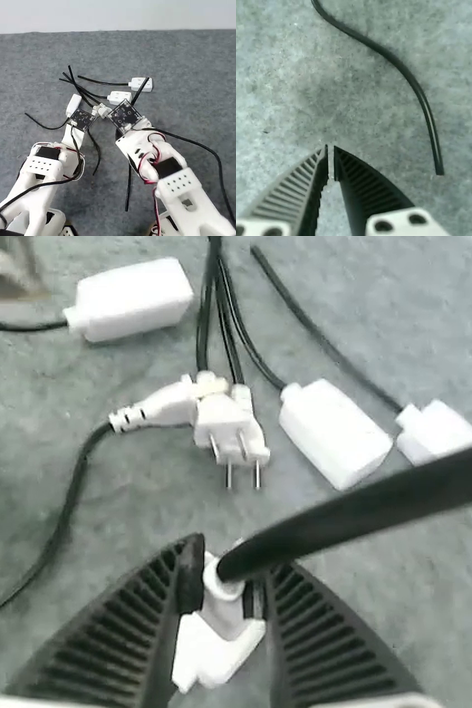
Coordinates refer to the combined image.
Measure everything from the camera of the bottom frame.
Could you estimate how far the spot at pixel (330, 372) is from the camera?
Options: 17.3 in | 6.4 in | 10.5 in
10.5 in
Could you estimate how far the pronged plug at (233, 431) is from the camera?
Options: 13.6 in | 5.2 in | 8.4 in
8.4 in
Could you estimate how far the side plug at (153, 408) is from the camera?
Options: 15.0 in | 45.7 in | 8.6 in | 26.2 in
8.6 in
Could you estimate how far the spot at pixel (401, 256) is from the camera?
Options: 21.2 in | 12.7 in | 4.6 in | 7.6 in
12.7 in
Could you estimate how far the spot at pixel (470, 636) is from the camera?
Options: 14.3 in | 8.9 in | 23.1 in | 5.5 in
8.9 in
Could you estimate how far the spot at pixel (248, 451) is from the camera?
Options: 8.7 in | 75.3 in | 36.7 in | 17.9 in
8.7 in
